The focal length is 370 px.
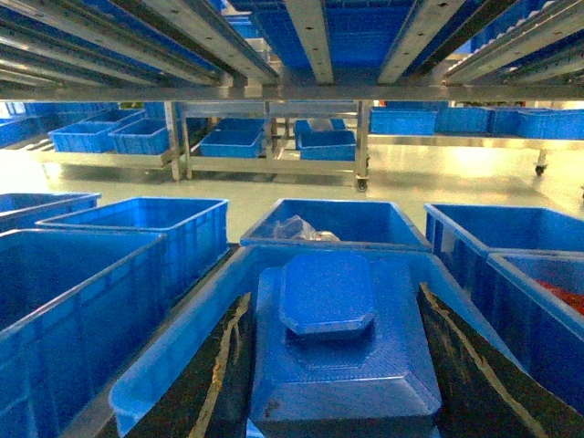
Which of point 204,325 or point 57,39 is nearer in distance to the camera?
point 204,325

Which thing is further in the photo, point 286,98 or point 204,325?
point 286,98

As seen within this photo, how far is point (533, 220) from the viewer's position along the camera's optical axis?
1.035 m

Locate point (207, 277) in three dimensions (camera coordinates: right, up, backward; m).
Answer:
(-0.232, -0.128, -0.913)

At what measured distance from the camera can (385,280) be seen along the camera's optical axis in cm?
9.3

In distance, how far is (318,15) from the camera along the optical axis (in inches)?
16.80

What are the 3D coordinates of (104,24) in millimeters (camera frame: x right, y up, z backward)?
(-277, 286, -515)

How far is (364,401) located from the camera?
6.8 centimetres

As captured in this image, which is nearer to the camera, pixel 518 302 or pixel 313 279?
pixel 313 279

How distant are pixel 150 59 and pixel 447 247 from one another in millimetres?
734

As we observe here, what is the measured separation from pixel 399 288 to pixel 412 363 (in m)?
0.020

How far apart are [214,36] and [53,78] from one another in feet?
2.260

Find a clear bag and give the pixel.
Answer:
[301, 228]

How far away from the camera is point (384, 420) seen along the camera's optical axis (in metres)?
0.069

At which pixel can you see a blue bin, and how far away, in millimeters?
(151, 388), 306 millimeters

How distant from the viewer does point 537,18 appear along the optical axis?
0.480 metres

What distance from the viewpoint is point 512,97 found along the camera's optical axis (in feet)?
2.930

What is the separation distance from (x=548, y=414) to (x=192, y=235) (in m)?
0.858

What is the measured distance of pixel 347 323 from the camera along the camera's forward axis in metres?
0.073
